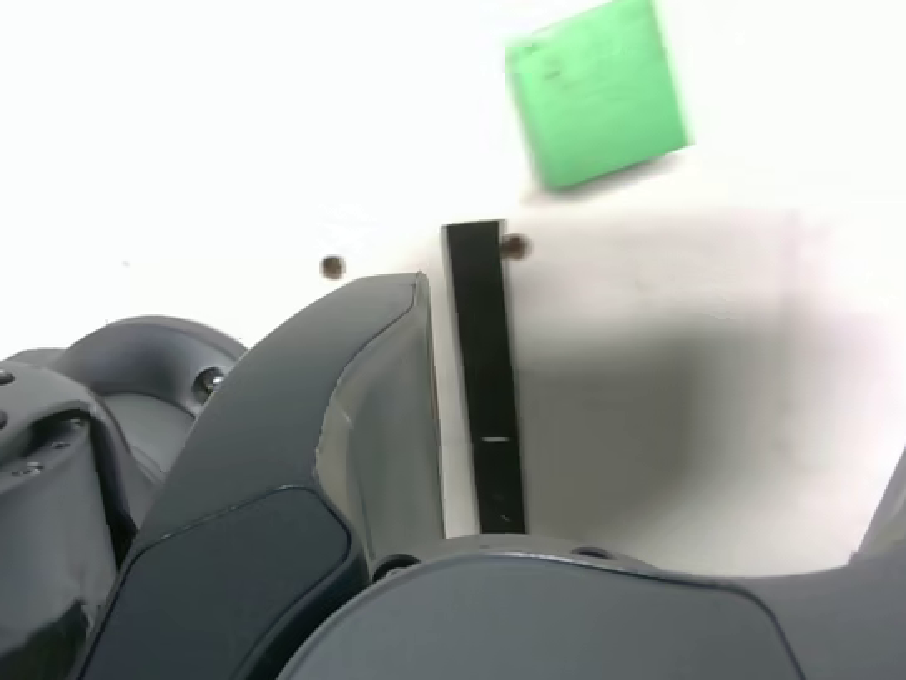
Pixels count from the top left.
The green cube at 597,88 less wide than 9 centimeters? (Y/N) Y
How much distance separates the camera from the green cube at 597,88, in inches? 6.5 inches
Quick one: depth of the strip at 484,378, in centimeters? 23.6 centimeters
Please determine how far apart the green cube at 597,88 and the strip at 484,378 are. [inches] 4.3 inches
